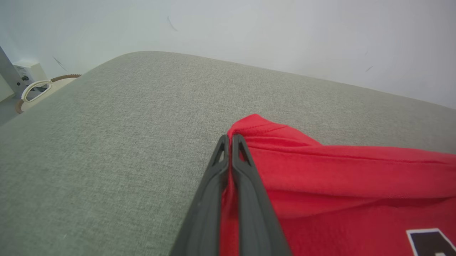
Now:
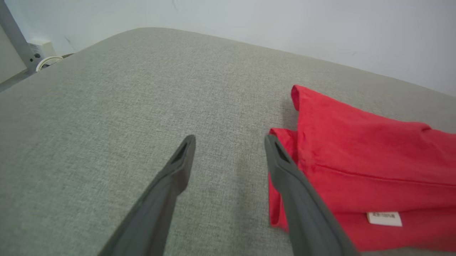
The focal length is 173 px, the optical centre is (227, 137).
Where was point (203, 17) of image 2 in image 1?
[203, 35]
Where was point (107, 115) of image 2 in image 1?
[79, 216]
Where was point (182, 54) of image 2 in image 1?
[182, 95]
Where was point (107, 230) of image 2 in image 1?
out of view
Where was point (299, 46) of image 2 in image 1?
[310, 64]
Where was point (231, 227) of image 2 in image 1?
out of view
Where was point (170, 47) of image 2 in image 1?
[166, 84]
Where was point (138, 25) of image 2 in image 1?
[132, 45]
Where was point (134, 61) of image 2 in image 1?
[120, 112]
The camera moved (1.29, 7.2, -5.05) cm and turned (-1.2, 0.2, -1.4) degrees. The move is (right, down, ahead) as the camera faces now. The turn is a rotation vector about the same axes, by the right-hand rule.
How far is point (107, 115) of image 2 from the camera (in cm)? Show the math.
Same point in image 1: (79, 216)
Lens distortion: too large to triangulate
Depth ≈ 16.6 cm
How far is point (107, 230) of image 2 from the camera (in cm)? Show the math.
Same point in image 1: out of view, so can't triangulate
Depth ≈ 11.3 cm
